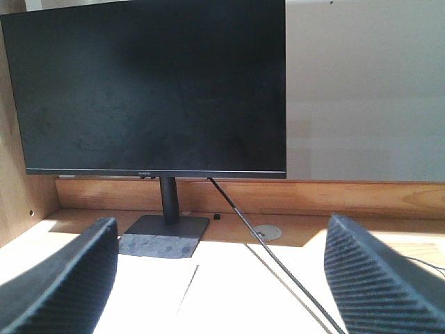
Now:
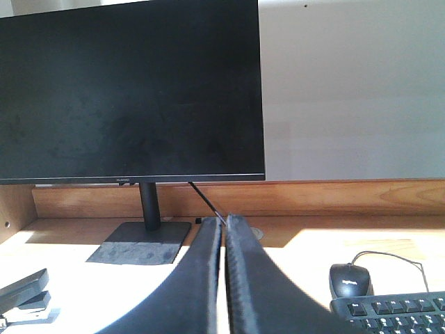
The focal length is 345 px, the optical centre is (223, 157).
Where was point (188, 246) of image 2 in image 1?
[206, 241]
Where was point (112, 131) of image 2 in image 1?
[136, 125]
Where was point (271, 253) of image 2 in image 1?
[290, 252]
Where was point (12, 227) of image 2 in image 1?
[36, 215]
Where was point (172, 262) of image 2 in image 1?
[190, 257]
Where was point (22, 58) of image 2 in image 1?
[50, 51]
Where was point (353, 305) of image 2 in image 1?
hidden
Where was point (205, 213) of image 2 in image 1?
[223, 210]
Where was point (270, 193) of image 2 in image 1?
[290, 191]
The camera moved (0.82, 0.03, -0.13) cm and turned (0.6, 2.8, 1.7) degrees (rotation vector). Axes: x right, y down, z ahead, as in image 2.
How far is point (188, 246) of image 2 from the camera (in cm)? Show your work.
Match in image 1: (206, 241)
Lens distortion: small
Without the rotation = (206, 241) rotated by (-0.6, -2.8, -1.7) degrees = (192, 246)
Disparity in x = 192 - 188 = 4 px, too small to triangulate
Estimated depth ≈ 72.1 cm
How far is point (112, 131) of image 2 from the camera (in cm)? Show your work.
Match in image 1: (136, 125)
Lens distortion: small
Without the rotation = (136, 125) rotated by (-0.6, -2.8, -1.7) degrees = (117, 131)
Disparity in x = 117 - 112 = 5 px, too small to triangulate
Estimated depth ≈ 63.9 cm
